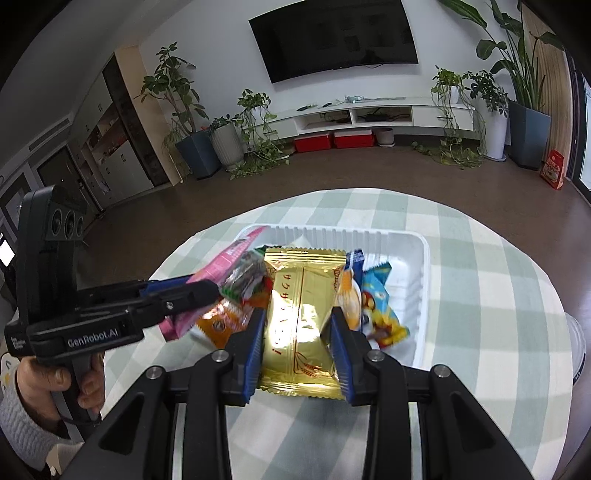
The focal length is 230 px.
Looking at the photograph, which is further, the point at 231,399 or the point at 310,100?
the point at 310,100

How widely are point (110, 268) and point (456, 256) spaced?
255.3cm

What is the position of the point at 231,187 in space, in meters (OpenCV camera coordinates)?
(-0.619, -0.668, 2.038)

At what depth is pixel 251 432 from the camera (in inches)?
6.67

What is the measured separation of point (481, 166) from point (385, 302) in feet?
6.52

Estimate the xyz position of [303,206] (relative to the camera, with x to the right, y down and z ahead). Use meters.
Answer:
(0.015, -0.105, 0.461)

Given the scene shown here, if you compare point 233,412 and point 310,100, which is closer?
point 233,412

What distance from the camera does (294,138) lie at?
200.9 cm

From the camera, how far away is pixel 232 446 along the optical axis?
160 millimetres

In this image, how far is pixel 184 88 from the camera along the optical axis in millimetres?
1762

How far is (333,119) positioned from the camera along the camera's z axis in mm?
1856

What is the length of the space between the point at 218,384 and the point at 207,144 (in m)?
2.70

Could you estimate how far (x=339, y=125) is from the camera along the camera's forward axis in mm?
1765

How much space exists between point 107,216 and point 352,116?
14.821ft

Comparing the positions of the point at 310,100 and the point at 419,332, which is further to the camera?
the point at 310,100

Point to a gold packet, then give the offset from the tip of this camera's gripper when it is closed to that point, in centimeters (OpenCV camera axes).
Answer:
(306, 295), offset (0.5, -1.5, -0.3)

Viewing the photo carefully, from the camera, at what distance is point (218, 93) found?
1.92m

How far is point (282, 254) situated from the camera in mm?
148
